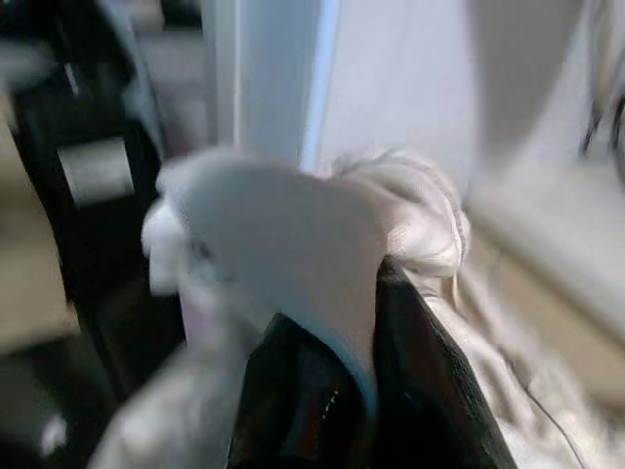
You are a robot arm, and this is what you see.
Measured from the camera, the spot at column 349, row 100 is 264 mm away.
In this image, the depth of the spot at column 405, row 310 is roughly 64 mm.
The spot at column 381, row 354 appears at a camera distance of 61 mm.
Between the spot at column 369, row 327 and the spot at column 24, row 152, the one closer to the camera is the spot at column 369, row 327.
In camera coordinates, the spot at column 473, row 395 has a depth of 58 mm.
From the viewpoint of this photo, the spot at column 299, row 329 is 62 mm away.
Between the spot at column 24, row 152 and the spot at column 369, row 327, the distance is 425 mm.
